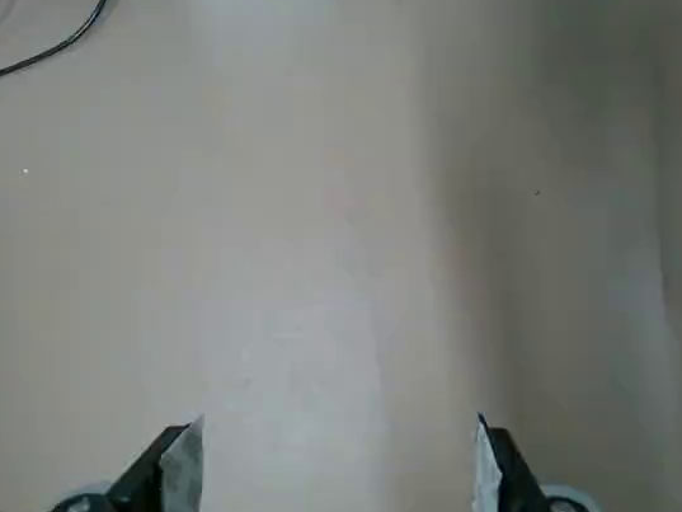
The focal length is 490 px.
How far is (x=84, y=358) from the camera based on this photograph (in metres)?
0.56

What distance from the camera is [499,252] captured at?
49.7cm

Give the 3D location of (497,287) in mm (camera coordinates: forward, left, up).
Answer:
(499, -161, -33)

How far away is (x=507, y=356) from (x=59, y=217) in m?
0.50

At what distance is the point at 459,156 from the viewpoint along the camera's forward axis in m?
0.50

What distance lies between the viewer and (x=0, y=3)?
1.773 ft

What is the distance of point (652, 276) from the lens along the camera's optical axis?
48.1 centimetres

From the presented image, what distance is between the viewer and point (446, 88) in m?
0.49

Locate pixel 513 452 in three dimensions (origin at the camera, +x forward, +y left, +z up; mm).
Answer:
(117, -43, -49)

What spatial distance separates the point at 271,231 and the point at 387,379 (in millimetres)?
199

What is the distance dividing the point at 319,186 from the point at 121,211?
216mm

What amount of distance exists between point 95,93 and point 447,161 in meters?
0.37

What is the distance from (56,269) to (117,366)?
4.91 inches

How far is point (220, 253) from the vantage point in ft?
1.74

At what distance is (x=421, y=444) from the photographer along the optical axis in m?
0.52

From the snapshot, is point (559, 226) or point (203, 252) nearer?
point (559, 226)

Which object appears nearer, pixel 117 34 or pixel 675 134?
pixel 675 134

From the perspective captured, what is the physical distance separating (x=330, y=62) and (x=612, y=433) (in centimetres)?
48.3

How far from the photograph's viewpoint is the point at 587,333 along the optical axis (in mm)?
491

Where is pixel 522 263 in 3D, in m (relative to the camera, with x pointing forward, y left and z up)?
(0.495, -0.186, -0.008)
